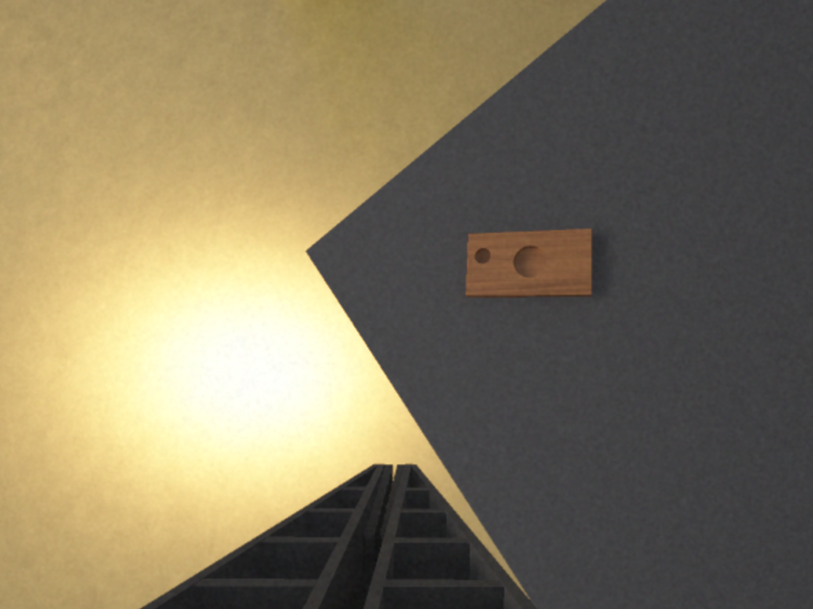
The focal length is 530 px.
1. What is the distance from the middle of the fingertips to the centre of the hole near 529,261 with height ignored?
~14.1 cm
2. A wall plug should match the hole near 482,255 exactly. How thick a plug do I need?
~1.4 cm
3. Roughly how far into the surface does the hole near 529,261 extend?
~0.7 cm
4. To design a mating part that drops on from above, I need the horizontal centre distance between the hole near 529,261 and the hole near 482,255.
~4.1 cm
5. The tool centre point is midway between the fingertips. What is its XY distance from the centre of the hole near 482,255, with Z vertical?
~15.5 cm
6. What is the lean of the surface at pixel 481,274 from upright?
~90 deg
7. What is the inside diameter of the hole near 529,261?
~2.8 cm
